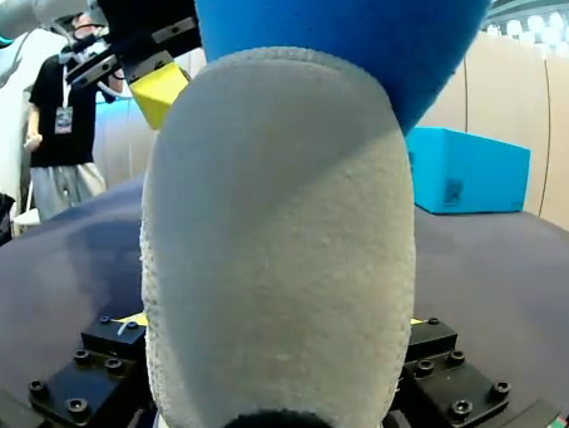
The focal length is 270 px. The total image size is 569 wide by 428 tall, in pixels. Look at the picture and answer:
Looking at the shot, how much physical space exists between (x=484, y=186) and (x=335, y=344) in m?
0.498

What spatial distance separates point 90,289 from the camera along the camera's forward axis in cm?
16.7

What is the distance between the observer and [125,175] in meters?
1.800

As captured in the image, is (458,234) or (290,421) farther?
(458,234)

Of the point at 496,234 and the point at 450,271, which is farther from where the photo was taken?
the point at 496,234

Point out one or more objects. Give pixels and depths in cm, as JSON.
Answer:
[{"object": "shoe", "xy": [278, 241], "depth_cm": 4.8}]

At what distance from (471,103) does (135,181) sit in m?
2.178

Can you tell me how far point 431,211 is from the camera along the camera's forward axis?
39.3cm

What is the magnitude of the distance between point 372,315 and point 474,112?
7.277 ft

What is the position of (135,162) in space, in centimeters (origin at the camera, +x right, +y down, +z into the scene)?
(-114.7, -39.8, 178.8)

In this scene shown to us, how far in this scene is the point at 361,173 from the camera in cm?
5.1

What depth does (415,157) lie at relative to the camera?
0.433 m

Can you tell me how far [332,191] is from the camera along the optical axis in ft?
0.162

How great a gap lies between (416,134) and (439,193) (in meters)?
0.118

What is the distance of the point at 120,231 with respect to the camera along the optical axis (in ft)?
0.943

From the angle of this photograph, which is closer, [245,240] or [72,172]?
[245,240]

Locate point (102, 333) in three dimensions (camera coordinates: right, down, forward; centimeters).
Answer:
(-6.2, 4.2, 6.8)

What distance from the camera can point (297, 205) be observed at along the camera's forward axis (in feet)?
0.158
